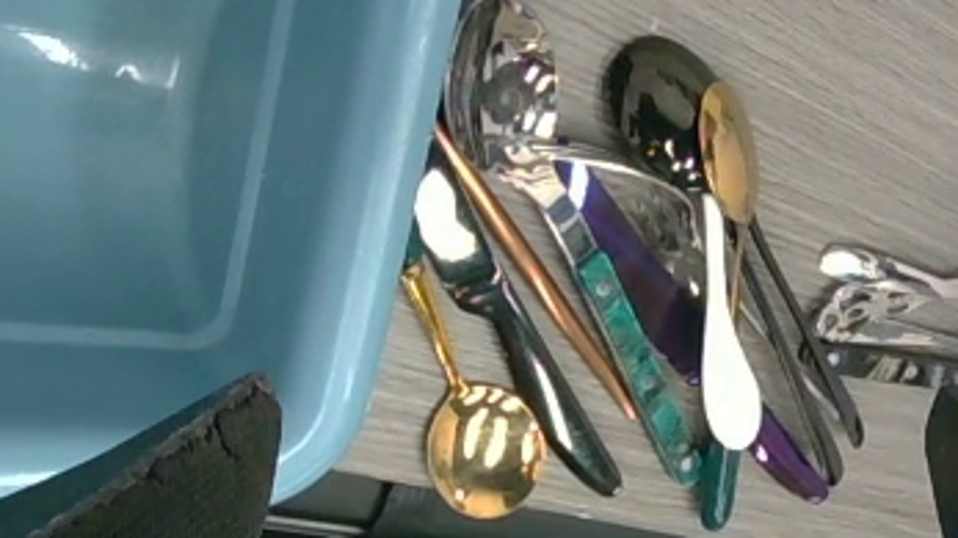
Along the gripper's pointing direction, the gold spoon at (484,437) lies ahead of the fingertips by 10.3cm.
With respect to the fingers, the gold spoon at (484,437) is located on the left.
